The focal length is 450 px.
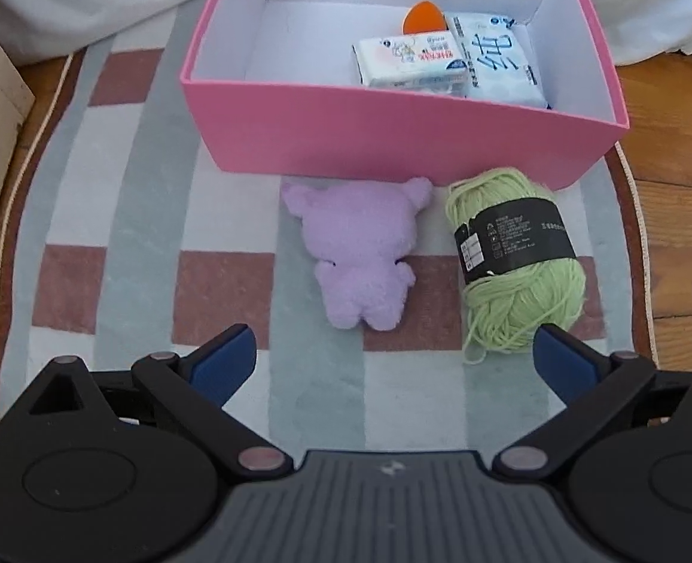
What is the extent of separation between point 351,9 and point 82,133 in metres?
0.28

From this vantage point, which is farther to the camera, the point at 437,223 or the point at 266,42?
the point at 266,42

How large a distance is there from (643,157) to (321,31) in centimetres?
34.2

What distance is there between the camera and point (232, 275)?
312mm

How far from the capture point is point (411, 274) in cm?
29.3

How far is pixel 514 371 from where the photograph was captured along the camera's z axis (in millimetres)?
299

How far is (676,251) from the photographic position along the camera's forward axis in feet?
1.10

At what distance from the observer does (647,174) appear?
0.35 m

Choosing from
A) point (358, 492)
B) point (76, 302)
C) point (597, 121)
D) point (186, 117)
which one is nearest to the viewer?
point (358, 492)

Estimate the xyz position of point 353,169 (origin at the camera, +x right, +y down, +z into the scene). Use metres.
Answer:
(0.005, -0.080, 0.316)

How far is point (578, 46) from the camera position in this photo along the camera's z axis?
0.29 metres

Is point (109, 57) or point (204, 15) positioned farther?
point (109, 57)

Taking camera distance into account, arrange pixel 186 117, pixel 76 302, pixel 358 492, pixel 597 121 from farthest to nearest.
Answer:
pixel 186 117 > pixel 76 302 > pixel 597 121 > pixel 358 492

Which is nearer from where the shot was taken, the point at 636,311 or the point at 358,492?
the point at 358,492

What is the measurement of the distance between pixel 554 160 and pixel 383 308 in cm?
15.7

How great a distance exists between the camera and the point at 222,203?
326mm

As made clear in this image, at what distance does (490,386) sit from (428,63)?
23.9cm

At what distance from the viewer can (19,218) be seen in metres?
0.32

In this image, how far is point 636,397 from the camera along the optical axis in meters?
0.07

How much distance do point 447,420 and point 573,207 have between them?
0.668 ft

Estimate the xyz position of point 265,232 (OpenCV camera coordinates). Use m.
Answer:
(-0.059, -0.035, 0.321)

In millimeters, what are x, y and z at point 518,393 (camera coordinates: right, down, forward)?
(120, 83, 295)

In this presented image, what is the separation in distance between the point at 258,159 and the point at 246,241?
0.06 m
